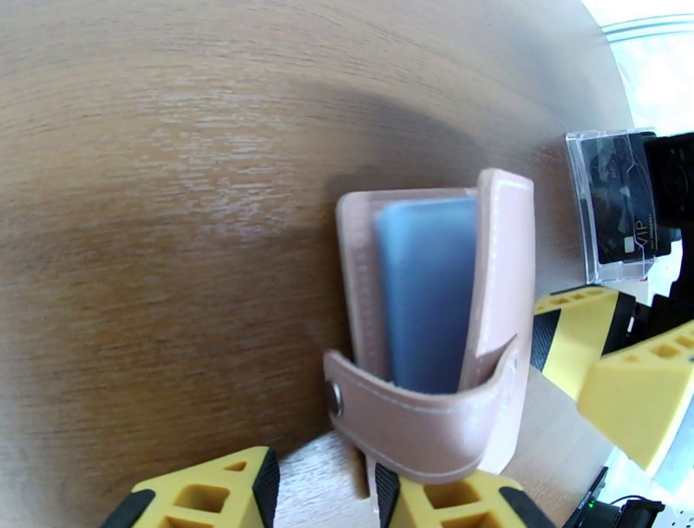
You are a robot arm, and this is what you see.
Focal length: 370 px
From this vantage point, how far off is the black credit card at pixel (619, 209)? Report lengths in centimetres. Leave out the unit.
17.5
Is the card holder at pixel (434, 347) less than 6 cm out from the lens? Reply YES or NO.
NO.
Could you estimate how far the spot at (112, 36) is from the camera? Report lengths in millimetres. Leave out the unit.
61
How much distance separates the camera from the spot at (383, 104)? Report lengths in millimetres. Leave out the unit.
102
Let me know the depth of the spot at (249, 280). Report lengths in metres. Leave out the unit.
0.084
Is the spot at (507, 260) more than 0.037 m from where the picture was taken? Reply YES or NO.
YES.
